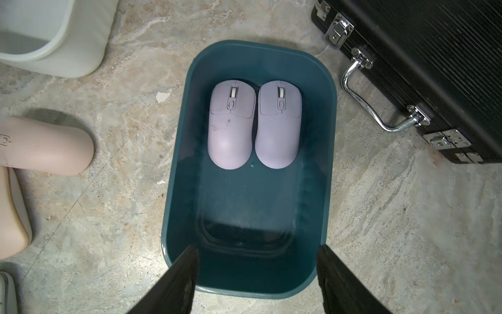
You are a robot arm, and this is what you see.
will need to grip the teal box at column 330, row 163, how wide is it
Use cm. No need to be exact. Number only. 17
